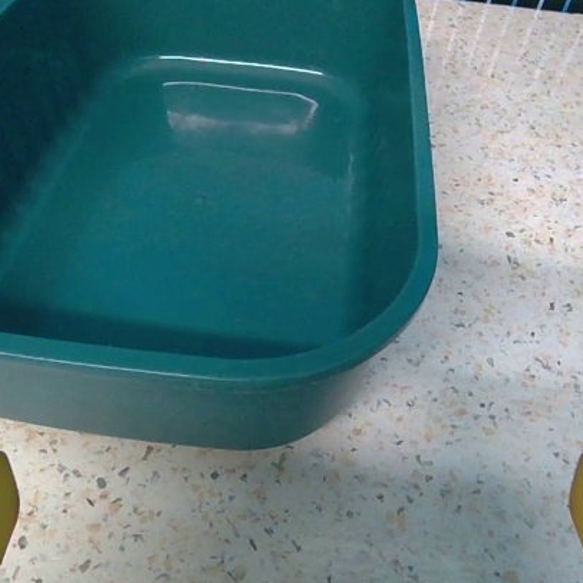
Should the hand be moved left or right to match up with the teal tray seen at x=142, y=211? Left
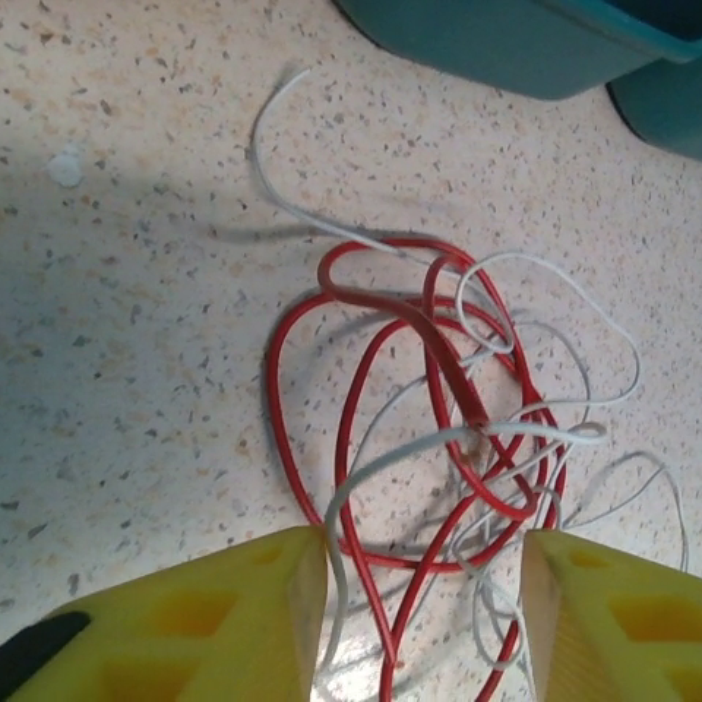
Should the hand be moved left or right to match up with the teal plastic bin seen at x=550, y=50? Right
